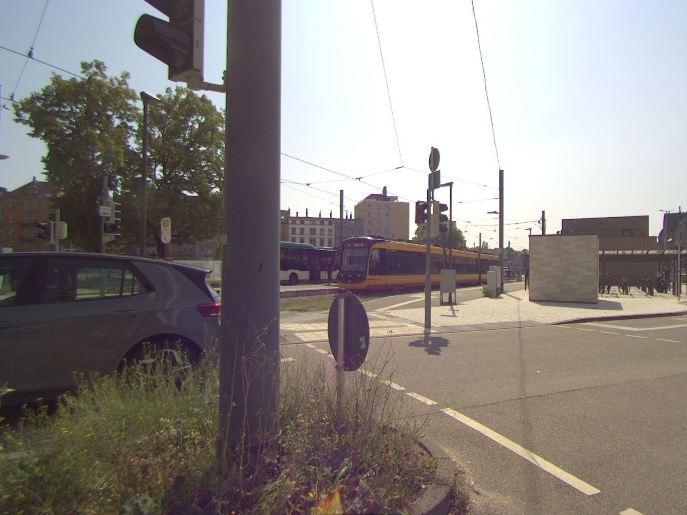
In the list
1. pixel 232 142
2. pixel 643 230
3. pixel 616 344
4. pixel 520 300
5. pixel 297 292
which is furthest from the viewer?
pixel 643 230

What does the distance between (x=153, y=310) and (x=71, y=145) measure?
4160 centimetres

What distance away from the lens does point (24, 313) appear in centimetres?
388

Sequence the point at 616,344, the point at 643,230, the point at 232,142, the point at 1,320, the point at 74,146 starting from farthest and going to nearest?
the point at 643,230 → the point at 74,146 → the point at 616,344 → the point at 1,320 → the point at 232,142

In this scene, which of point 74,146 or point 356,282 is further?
point 74,146

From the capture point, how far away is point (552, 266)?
18.1m

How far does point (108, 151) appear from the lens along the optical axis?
39.1 meters

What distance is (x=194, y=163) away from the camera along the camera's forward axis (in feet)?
149

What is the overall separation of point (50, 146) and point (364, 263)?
32458 mm

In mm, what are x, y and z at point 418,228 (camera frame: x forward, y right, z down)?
(10746, 1936, -715)

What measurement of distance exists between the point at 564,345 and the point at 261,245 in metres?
7.16

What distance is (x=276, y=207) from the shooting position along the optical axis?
258 centimetres

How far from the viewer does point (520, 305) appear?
14.3 meters

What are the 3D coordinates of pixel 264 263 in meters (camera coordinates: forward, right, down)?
(2.49, -0.46, 0.04)

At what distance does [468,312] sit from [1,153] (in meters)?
15.8

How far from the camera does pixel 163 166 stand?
48480 millimetres

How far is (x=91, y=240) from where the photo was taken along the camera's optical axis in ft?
142

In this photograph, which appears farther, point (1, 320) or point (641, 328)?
point (641, 328)

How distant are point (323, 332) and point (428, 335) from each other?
237 cm

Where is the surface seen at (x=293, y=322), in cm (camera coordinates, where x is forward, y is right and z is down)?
(1079, -124, 158)

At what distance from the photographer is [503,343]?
7.90m

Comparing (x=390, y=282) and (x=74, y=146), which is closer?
(x=390, y=282)

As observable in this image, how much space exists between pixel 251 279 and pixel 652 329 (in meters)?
10.8
